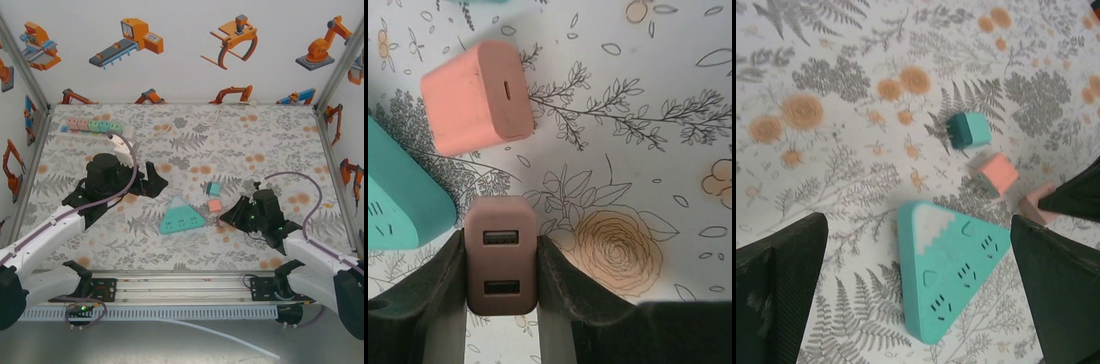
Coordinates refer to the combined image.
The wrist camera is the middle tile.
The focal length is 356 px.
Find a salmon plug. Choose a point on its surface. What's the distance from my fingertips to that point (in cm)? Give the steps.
Where the fingertips would meet: pixel (504, 241), depth: about 14.9 cm
Salmon plug: pixel (474, 96), depth: about 14.4 cm
Ahead = object depth - fingertip depth = 14.4 - 14.9 = -0.5 cm
Right of the fingertips: about -1.2 cm
Down from the fingertips: about -5.9 cm
Distance = sqrt(ahead^2 + right^2 + down^2) = sqrt((-0.5)^2 + (-1.2)^2 + (-5.9)^2) = 6.0 cm
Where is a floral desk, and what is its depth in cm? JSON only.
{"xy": [687, 89], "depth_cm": 11.8}
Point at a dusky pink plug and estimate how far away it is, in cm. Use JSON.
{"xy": [501, 278], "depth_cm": 12.6}
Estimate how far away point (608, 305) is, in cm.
7.6
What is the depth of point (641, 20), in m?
0.122
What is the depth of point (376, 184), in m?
0.195
